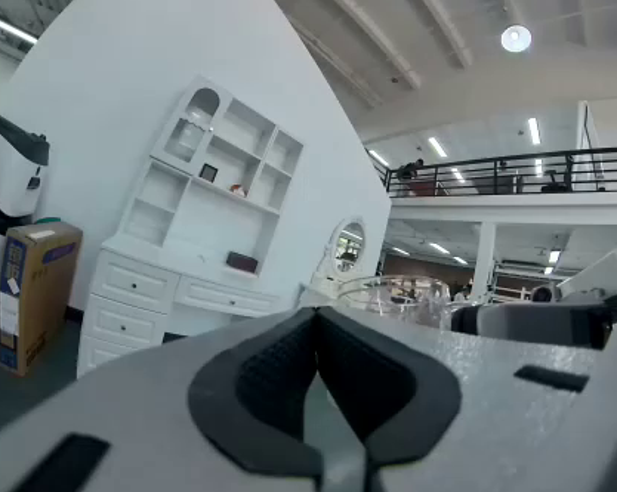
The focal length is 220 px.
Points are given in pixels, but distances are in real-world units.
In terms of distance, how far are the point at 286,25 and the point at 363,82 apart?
153.04 inches

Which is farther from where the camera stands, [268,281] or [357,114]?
[357,114]

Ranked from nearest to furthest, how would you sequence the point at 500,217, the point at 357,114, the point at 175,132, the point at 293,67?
1. the point at 175,132
2. the point at 293,67
3. the point at 500,217
4. the point at 357,114

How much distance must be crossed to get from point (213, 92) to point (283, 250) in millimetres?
1405

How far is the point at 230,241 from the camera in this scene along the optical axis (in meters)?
1.77

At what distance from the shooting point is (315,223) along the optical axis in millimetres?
2208

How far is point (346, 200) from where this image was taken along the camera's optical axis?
2418 millimetres

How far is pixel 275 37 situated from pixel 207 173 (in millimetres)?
1550

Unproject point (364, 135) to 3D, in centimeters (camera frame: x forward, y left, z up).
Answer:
(527.8, -149.4, 287.7)

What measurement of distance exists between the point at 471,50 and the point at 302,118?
16.960 ft

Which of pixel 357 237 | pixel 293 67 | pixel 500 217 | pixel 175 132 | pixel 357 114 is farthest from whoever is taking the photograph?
pixel 357 114

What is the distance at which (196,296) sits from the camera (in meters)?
1.11

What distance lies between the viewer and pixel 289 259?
2.08 m

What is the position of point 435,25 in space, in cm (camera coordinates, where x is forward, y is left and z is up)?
(292.6, -277.7, 455.3)

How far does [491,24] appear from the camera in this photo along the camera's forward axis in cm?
238.4

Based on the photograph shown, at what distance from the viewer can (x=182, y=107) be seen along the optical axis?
3.761 feet

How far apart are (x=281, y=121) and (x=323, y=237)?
3.941ft

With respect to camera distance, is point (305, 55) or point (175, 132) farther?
point (305, 55)

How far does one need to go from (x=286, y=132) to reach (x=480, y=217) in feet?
12.44

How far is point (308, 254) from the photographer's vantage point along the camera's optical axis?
2.20 meters

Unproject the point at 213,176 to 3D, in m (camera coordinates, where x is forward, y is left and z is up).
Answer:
(1.573, 0.728, 0.511)

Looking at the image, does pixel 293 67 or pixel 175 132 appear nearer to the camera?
pixel 175 132

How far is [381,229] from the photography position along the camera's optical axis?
2.88m
